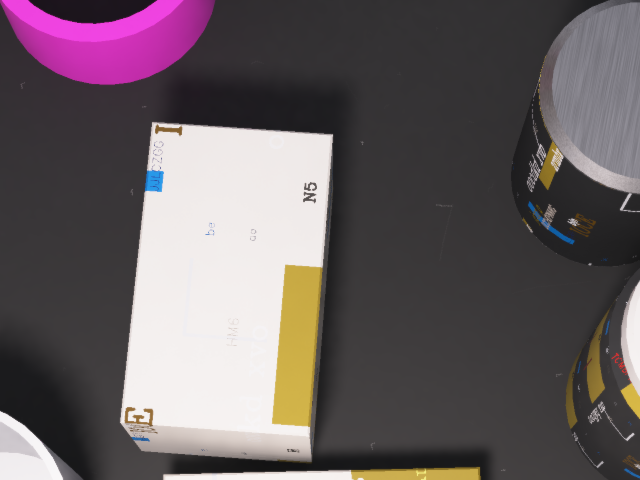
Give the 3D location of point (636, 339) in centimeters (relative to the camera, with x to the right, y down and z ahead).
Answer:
(10.1, 3.2, 55.0)

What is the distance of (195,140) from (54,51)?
92 millimetres

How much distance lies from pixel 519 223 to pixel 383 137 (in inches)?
2.62

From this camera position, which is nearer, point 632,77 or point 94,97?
point 632,77

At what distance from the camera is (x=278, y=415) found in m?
0.610

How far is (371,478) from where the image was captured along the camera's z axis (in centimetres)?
64.3

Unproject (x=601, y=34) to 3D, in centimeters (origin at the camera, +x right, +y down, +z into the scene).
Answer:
(9.9, -7.2, 60.7)

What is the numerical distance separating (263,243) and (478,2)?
16.9 cm

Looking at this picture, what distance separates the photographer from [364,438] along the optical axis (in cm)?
68.0

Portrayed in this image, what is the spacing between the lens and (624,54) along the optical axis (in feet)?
1.983

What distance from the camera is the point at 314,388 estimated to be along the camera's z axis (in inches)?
24.86

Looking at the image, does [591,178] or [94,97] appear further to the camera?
[94,97]

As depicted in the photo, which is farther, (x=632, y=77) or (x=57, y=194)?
(x=57, y=194)

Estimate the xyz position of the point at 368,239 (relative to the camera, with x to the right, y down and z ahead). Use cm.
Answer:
(2.0, 0.0, 70.2)

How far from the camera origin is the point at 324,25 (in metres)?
0.726

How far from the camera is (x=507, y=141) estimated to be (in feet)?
2.337

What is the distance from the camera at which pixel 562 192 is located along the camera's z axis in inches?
24.76

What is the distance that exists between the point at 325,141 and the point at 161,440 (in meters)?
0.128

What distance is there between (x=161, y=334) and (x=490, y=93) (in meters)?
0.188

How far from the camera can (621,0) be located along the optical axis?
0.612m

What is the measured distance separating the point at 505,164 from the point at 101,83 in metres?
0.172
